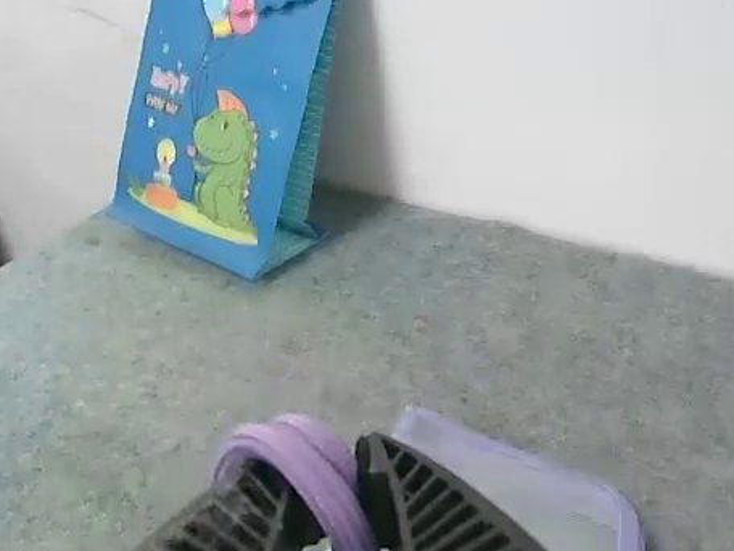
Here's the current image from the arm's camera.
Q1. The spot at (108, 543) from the spot at (34, 218), distance? (in cm) Format: JSON
A1. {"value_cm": 86.8}

Q2. I'd like the distance from the camera to the spot at (108, 543). (in cm) Format: JSON
A2. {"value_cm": 38.2}

Q3. is the spot at (470, 216) behind the spot at (523, 421) depth-wise
Format: JSON
A3. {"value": true}

Q4. Relative to the camera, is the spot at (239, 18) nearer than the spot at (164, 464)? Format: JSON
A4. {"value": false}

Q5. For the log: distance between the spot at (470, 216) and the spot at (239, 18)? (in cm) Format: JSON
A5. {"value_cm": 23.3}

